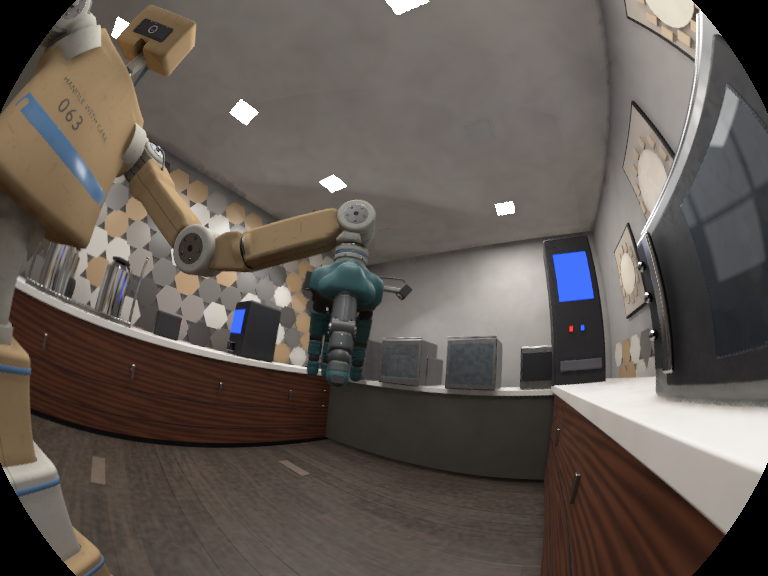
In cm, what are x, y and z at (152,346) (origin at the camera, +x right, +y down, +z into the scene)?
(-184.8, 46.7, 139.5)

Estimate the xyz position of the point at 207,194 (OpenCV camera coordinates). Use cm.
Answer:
(-235.4, -124.7, 266.4)

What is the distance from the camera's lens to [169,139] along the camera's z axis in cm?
193.2

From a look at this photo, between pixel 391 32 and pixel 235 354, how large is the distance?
319.3 cm

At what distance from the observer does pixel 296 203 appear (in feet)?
10.909

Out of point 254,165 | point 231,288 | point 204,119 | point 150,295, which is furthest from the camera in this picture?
point 231,288

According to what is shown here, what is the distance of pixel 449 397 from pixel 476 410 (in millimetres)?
299

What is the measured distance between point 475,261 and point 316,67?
346.6cm

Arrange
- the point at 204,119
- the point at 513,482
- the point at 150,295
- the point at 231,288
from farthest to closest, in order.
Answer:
the point at 231,288 > the point at 150,295 > the point at 204,119 > the point at 513,482

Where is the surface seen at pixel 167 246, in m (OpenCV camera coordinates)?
(-2.558, -0.490, 2.211)

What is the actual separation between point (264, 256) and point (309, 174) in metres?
2.756

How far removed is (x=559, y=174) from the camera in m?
2.165

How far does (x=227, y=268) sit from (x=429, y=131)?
2.286 m

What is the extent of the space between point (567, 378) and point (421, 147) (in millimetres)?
2459

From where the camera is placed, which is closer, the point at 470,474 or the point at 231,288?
the point at 470,474

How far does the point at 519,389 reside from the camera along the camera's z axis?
200.5cm

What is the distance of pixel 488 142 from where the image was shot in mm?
2037

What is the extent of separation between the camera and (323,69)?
146.9 cm

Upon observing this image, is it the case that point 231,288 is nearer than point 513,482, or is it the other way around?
point 513,482

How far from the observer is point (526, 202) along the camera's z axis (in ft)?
9.013

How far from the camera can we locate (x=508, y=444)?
1.768m

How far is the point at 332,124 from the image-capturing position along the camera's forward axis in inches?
80.47
